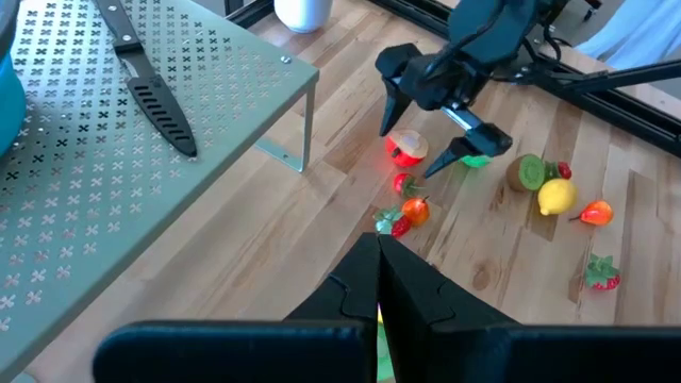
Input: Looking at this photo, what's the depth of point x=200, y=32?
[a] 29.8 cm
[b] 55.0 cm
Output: [a] 29.8 cm
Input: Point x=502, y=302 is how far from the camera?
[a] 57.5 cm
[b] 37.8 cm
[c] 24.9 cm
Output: [b] 37.8 cm
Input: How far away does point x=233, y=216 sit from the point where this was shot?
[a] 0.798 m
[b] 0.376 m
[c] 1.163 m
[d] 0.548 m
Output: [b] 0.376 m
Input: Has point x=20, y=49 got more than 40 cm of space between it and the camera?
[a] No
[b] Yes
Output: [a] No
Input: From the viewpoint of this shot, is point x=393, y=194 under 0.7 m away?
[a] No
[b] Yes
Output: [b] Yes
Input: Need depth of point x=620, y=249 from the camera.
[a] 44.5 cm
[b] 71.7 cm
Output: [a] 44.5 cm
